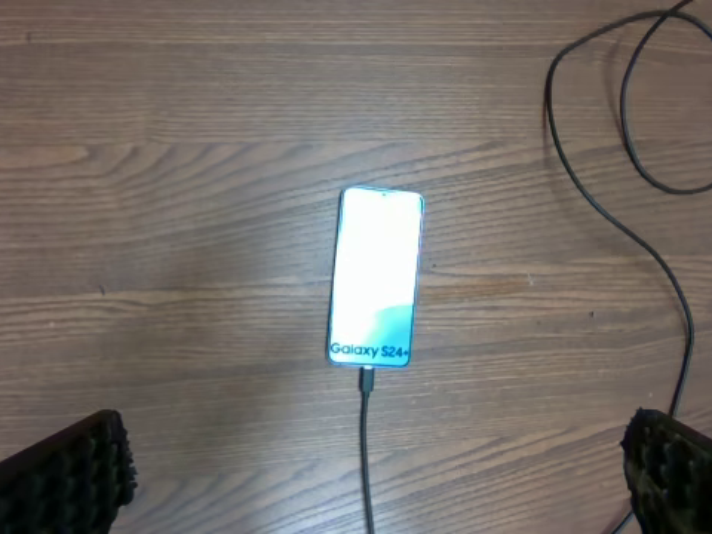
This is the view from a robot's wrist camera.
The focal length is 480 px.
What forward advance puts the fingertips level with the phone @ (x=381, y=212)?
34.2 centimeters in the pointing direction.
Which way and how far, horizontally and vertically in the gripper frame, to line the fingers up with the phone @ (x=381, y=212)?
It's 1.8 centimeters to the right and 7.5 centimeters down.
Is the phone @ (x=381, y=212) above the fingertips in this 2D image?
Yes.
